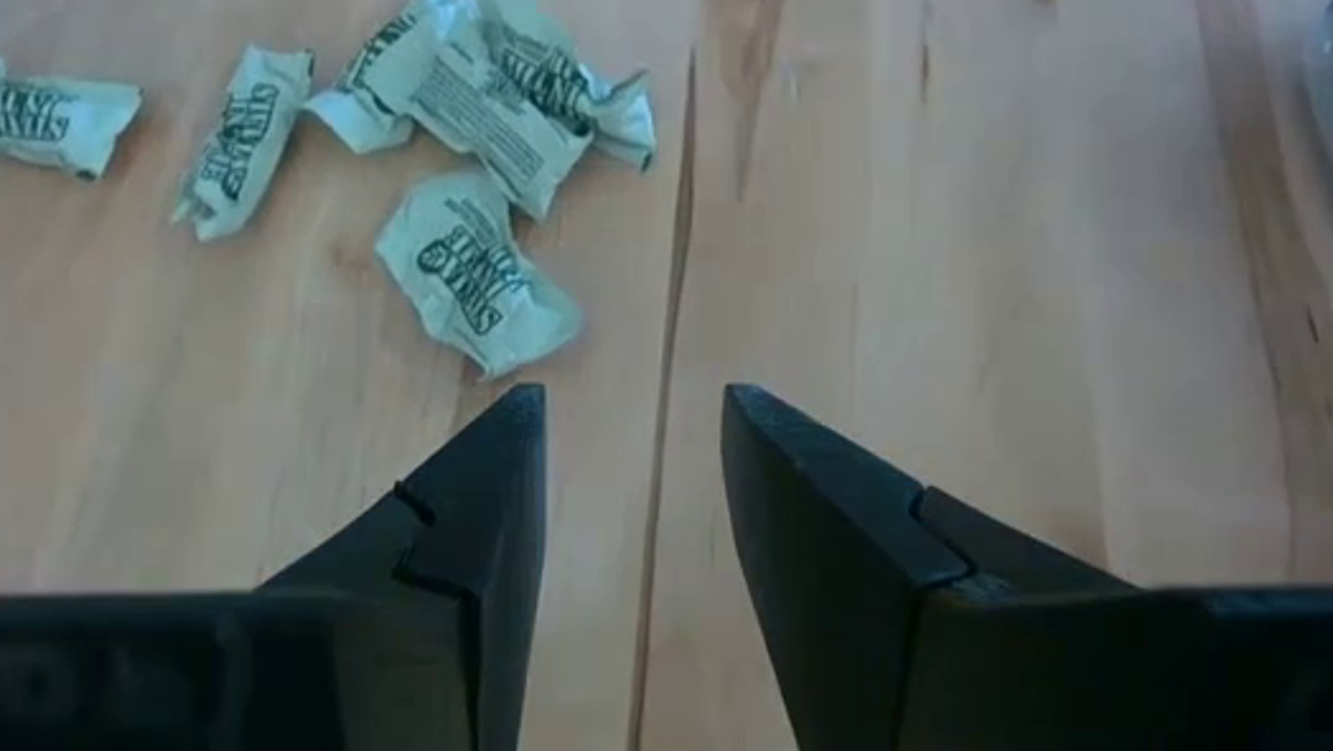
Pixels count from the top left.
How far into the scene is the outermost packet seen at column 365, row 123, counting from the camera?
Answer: ~19.6 cm
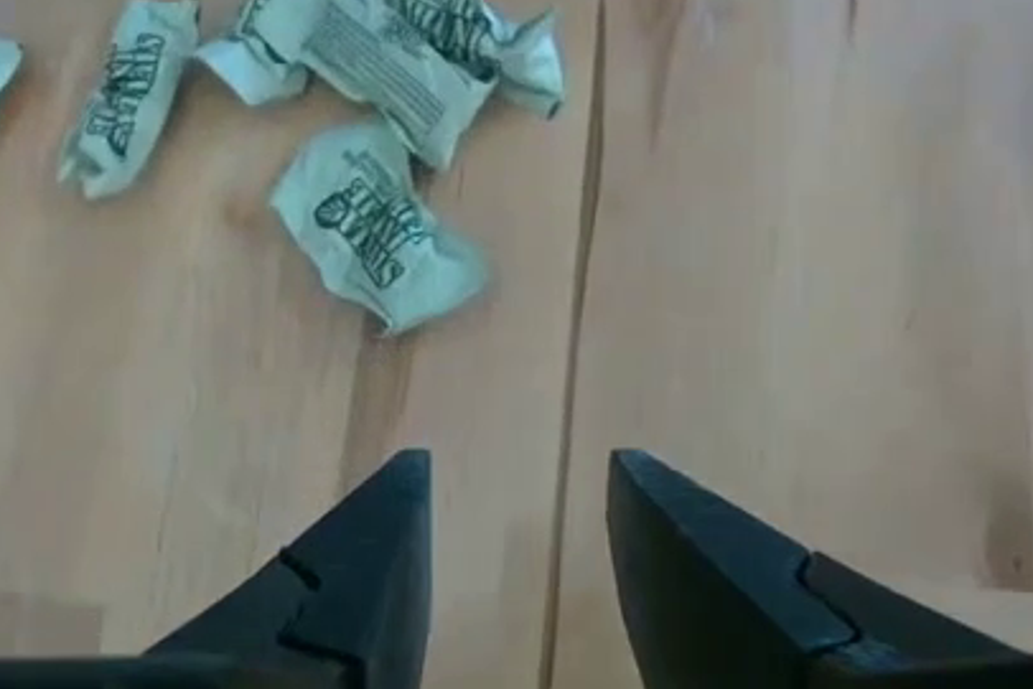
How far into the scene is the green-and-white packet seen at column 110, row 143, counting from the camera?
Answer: ~18.4 cm
